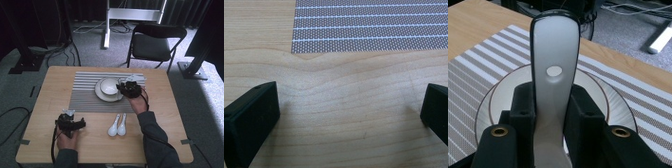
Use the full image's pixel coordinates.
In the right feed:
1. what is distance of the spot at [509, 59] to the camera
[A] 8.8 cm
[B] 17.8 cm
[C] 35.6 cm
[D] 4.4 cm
C
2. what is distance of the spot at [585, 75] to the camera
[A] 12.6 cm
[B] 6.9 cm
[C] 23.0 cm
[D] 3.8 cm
C
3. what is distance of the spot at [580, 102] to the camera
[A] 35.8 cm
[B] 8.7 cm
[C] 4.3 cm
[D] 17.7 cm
B
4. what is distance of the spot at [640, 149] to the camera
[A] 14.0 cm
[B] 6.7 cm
B
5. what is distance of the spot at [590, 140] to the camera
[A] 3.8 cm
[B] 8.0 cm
B
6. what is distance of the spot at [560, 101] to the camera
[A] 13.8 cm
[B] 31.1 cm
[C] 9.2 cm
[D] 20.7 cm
C
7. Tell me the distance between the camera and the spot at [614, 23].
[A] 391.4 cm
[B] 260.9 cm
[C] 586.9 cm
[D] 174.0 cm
D
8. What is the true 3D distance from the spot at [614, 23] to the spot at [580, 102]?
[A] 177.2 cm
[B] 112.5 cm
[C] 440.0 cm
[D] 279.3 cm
A
